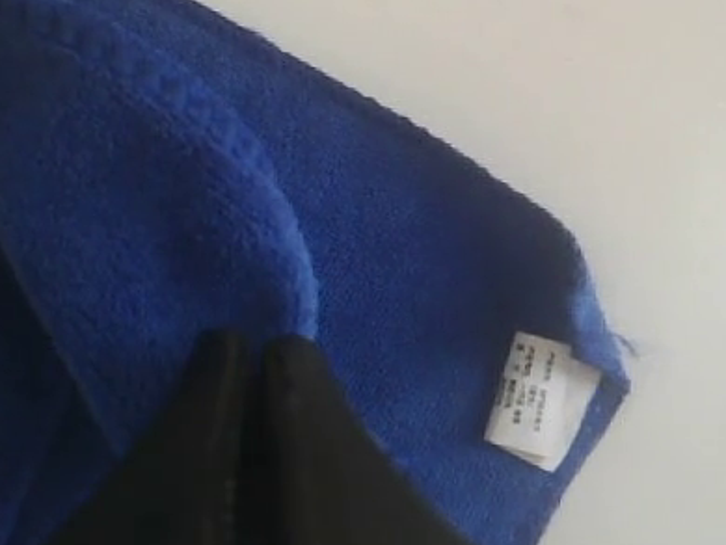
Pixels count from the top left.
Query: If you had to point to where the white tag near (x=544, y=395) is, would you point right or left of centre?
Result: right
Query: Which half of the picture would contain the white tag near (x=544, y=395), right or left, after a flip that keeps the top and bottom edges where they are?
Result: left
